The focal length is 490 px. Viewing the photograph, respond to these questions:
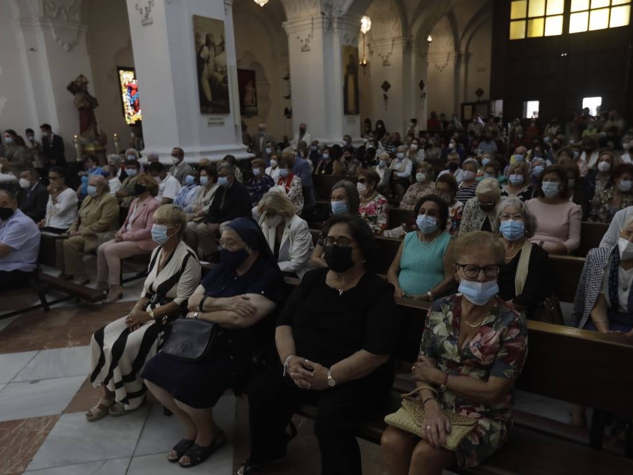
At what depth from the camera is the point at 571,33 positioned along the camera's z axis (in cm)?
1799

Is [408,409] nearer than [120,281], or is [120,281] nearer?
[408,409]

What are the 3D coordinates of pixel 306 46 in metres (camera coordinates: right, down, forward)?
(-0.24, -4.95, 12.93)

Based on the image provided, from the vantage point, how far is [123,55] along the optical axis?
46.9ft

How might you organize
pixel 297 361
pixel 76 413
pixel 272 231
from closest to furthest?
pixel 297 361
pixel 76 413
pixel 272 231

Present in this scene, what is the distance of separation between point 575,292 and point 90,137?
1179 centimetres

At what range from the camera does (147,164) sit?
844 centimetres

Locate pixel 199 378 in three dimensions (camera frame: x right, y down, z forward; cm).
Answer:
(-59, 72, 248)

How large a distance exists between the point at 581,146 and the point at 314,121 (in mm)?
6689

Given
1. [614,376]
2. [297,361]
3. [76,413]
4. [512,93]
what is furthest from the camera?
[512,93]

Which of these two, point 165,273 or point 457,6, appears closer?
point 165,273

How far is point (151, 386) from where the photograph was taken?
262 cm

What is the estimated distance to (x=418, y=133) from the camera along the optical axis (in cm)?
1546

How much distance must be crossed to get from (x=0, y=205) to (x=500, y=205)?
13.7 feet

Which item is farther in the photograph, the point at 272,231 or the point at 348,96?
the point at 348,96

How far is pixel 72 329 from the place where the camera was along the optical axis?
4.47 meters

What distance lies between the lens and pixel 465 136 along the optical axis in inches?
589

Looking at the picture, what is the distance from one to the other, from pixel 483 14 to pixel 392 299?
21868 mm

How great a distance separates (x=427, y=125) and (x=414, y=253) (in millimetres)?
16262

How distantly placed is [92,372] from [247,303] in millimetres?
1082

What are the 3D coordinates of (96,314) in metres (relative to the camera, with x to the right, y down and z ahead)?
(-2.09, 0.75, 4.79)

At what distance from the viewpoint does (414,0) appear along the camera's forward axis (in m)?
16.3

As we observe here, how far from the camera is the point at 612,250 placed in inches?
100
